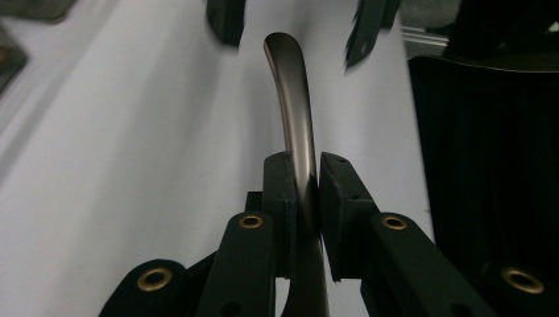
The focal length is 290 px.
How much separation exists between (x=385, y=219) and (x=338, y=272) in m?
0.021

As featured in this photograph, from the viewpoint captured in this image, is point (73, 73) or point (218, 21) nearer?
point (218, 21)

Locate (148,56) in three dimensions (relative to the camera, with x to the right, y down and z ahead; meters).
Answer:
(-0.095, -0.074, 0.205)

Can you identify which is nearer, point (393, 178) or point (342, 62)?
point (393, 178)

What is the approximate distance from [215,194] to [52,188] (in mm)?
89

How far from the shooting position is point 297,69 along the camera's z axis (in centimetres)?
11.8

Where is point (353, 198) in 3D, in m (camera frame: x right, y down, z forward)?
(0.019, 0.010, 0.074)

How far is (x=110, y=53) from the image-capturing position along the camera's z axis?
8.03 inches

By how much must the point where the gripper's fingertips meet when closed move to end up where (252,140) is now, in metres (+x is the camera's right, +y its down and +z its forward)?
(-0.026, -0.019, 0.065)

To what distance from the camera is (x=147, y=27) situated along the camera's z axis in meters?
0.218

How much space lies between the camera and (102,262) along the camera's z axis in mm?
141

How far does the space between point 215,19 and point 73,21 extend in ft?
0.552

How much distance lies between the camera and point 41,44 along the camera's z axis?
0.204 meters

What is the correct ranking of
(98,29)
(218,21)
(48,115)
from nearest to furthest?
(218,21) < (48,115) < (98,29)

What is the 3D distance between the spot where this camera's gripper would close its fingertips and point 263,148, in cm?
6.7

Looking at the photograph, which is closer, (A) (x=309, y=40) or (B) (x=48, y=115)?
(B) (x=48, y=115)

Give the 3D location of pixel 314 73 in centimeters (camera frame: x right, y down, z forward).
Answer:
(2.5, -6.2, 20.8)

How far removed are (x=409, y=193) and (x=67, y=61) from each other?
9.57 inches

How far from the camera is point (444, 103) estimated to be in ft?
0.778

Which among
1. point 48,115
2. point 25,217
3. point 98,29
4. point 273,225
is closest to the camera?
point 273,225

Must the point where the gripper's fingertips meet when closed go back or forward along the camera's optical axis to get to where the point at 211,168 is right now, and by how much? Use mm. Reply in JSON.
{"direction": "forward", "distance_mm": 55}

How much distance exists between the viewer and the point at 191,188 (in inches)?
6.36

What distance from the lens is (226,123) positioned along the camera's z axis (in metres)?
0.183

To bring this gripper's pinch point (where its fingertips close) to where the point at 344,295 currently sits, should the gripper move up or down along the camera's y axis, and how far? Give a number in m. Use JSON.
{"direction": "down", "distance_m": 0.060}

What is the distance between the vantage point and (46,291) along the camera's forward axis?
5.24 inches

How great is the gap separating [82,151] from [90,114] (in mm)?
27

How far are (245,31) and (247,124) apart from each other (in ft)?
0.289
